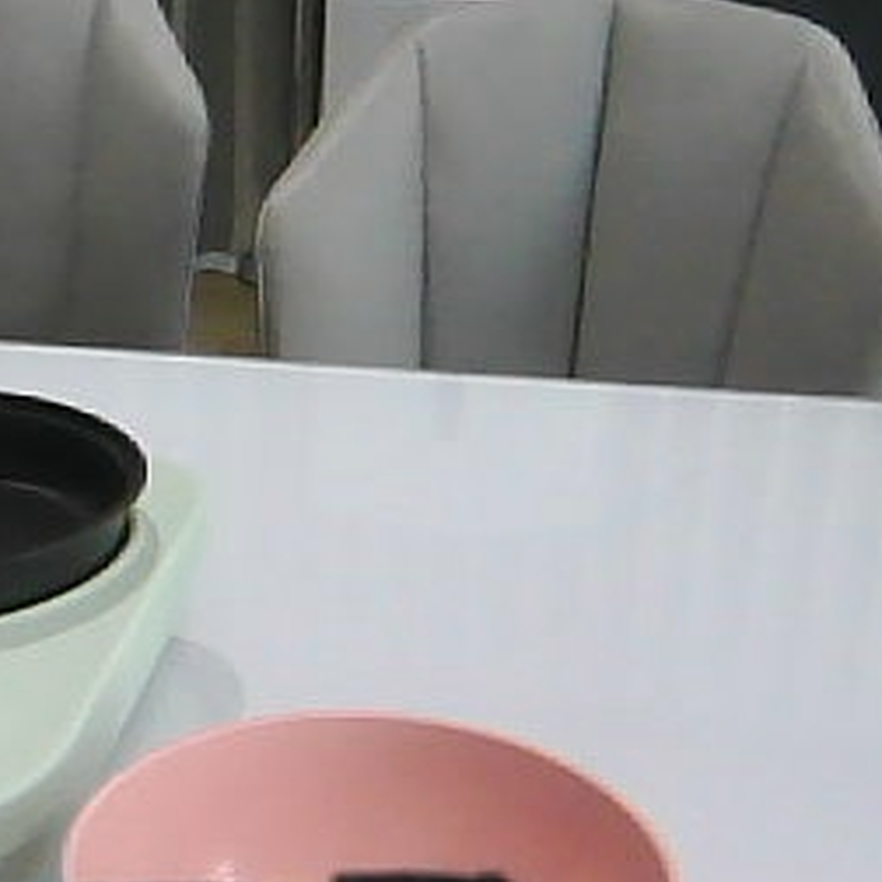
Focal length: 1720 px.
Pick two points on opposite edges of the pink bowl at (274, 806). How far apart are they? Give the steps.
Actual span ≈ 13.0 cm
Edges: (72, 835), (673, 879)
Span in the image = √((673 - 72)² + (879 - 835)²) = 603 px
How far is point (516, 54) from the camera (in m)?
1.323
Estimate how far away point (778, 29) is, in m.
1.280
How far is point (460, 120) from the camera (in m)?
1.320
